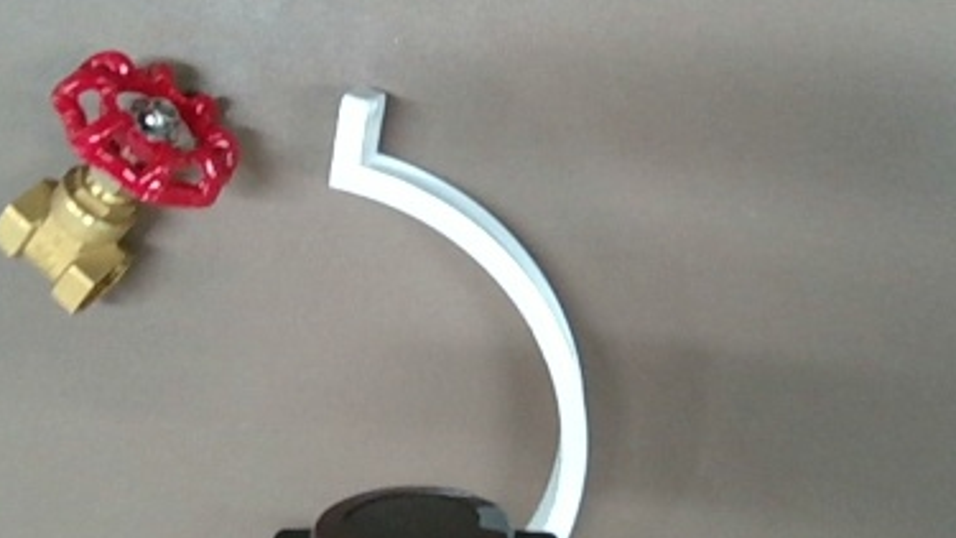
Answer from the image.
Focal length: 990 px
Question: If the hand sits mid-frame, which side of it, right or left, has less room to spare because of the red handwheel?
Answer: Left

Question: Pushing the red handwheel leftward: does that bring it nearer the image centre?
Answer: No

